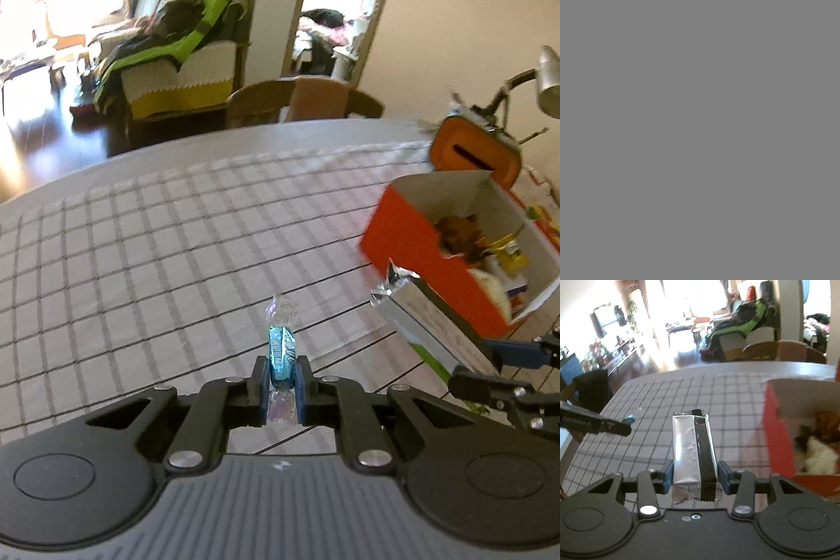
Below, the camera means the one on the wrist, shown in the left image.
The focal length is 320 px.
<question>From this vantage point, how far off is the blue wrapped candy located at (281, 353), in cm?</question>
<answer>Maybe 13.5 centimeters.</answer>
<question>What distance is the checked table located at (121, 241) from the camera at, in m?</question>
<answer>The camera is 0.366 meters from the checked table located at (121, 241).</answer>
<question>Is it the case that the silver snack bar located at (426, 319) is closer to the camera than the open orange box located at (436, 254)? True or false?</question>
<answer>True.</answer>
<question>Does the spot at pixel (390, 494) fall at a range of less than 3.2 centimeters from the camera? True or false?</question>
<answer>False.</answer>
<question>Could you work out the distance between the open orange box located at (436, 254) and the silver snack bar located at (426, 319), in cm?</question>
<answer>Best guess: 14.6 centimeters.</answer>
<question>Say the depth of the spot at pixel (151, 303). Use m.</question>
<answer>The depth is 0.325 meters.</answer>
